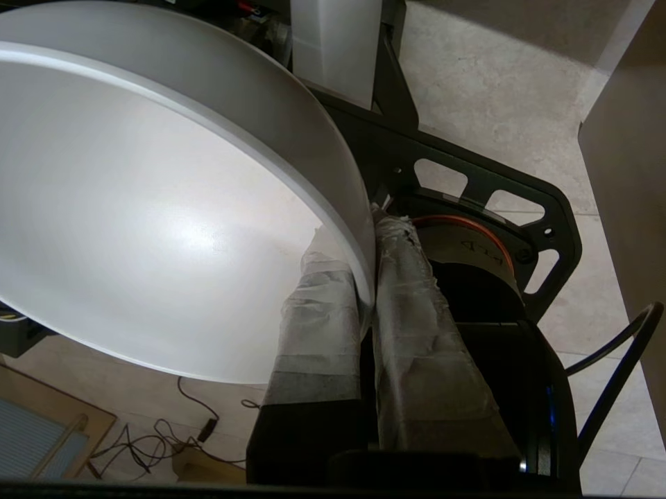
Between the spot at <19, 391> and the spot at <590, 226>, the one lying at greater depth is the spot at <19, 391>.
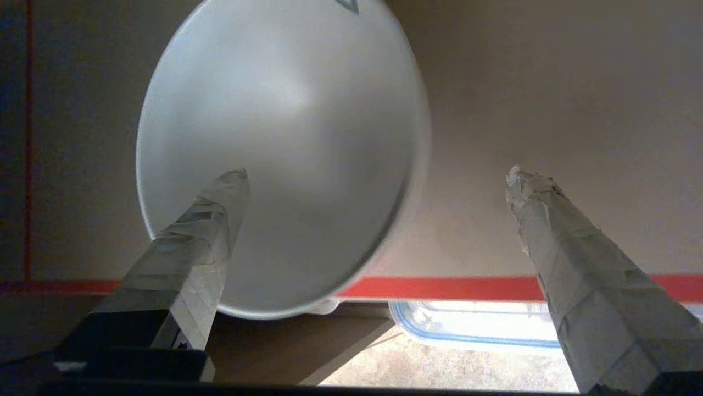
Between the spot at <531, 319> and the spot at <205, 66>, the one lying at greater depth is the spot at <531, 319>.
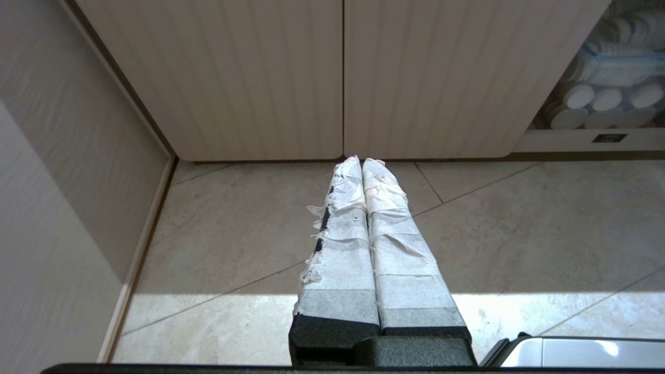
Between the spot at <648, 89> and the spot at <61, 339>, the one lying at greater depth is the spot at <648, 89>.
